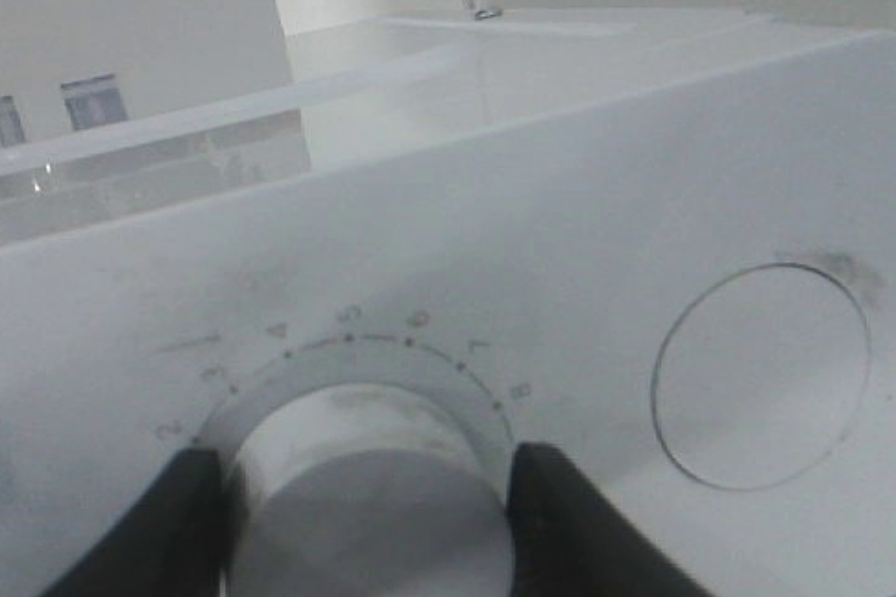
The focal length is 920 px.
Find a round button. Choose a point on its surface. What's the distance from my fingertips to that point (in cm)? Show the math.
Where the fingertips would meet: pixel (358, 522), depth ≈ 12.0 cm
Round button: pixel (763, 377), depth ≈ 13.8 cm
Ahead = object depth - fingertip depth = 13.8 - 12.0 = 1.8 cm
Right of the fingertips ≈ 6.0 cm
Down from the fingertips ≈ -1.7 cm
Straight-line distance = sqrt(ahead^2 + right^2 + down^2) = sqrt(1.8^2 + 6.0^2 + (-1.7)^2) = 6.5 cm
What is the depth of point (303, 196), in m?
0.117
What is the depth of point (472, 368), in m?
0.128
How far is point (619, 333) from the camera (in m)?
0.131
